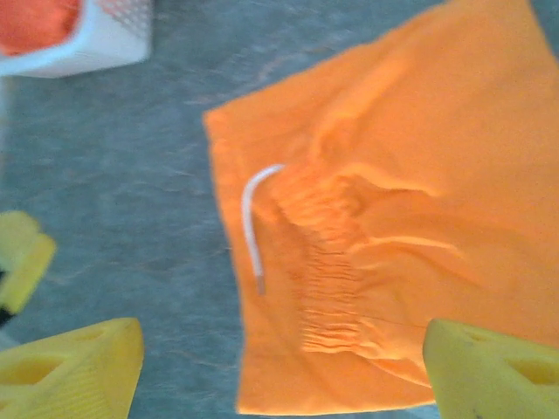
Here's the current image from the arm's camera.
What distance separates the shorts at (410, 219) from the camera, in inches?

9.5in

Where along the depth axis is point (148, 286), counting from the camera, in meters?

0.401m

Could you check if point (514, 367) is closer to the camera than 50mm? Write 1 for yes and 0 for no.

0

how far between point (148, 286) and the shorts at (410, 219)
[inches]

12.1in

